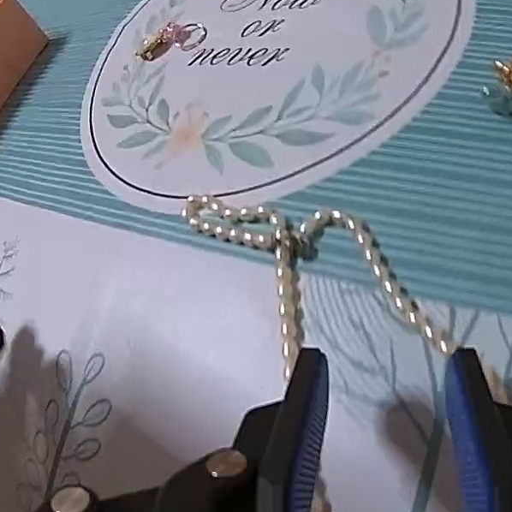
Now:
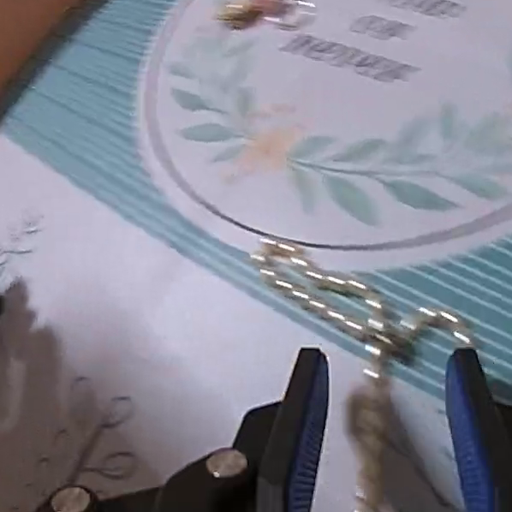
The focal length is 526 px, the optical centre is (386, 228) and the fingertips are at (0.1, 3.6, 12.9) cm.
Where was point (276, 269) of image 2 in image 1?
[201, 218]
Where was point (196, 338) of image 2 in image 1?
[146, 290]
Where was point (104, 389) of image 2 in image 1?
[81, 355]
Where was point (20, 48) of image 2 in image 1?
out of view
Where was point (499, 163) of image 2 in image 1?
[364, 97]
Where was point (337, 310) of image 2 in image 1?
[249, 234]
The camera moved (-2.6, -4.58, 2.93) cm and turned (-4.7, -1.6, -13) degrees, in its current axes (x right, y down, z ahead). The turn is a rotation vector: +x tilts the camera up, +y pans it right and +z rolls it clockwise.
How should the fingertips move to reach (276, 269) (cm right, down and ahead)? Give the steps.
Same point in image 1: (201, 218)
Lens distortion: small
Corrected for the turn = (201, 218) rotated by (4.7, 1.6, 13) degrees = (228, 136)
Parallax in y = 136 - 269 = -133 px
Pixels from centre = 136 - 228 = -92 px
Depth = (focal length · move down - pixels from centre · move ahead) / parallax = (526 · (-4.58) - (-92) · 2.93) / (-133) = (-2409.08 - (-269.56)) / (-133) = -2139.52 / (-133) = 16.1 cm
Right of the camera = (x - centre x) · depth / focal length = (276 - 386) · 16.1 / 526 = -3.4 cm
Down from the camera = (y - centre y) · depth / focal length = (269 - 228) · 16.1 / 526 = 1.3 cm
Offset = (right, down, depth) - fingertips = (-3.4, 1.3, 16.1) - (0.1, 3.6, 12.9) = (-3.5, -2.3, 3.2) cm
Between the fingers? no
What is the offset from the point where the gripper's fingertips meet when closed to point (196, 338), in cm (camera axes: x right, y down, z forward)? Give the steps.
Same point in image 1: (146, 290)
Lens distortion: noticeable, but triangulation still works here
Corrected for the turn = (146, 290) rotated by (4.7, 1.6, 13) degrees = (161, 193)
Parallax in y = 193 - 338 = -145 px
Pixels from centre = 193 - 228 = -35 px
Depth = (focal length · move down - pixels from centre · move ahead) / parallax = (526 · (-4.58) - (-35) · 2.93) / (-145) = (-2409.08 - (-102.55)) / (-145) = -2306.53 / (-145) = 15.9 cm
Right of the camera ≈ -6.1 cm
Down from the camera ≈ 3.6 cm
Offset = (right, down, depth) - fingertips = (-6.1, 3.6, 15.9) - (0.1, 3.6, 12.9) = (-6.2, 0.0, 3.0) cm
Between the fingers? no
